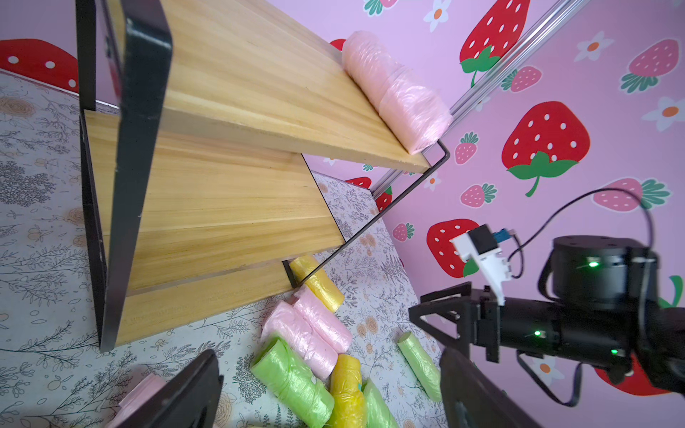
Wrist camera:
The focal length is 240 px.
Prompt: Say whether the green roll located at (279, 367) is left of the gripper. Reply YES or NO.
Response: YES

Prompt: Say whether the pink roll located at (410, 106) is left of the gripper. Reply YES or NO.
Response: NO

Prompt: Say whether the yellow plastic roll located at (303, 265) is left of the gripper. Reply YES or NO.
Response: YES

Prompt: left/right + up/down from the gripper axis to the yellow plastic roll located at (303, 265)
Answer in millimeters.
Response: It's 63 millimeters left and 209 millimeters down.

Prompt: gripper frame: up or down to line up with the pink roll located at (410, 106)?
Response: You'd move up.

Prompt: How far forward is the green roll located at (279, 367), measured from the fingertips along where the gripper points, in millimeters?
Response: Close to 161 millimeters.

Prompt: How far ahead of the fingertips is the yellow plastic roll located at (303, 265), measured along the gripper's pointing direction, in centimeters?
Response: Around 34.1 centimeters to go.

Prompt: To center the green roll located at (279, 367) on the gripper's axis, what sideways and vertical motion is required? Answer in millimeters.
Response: Go 80 millimeters left and 248 millimeters down.

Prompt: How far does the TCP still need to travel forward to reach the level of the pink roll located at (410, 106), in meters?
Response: The pink roll located at (410, 106): 0.208 meters.

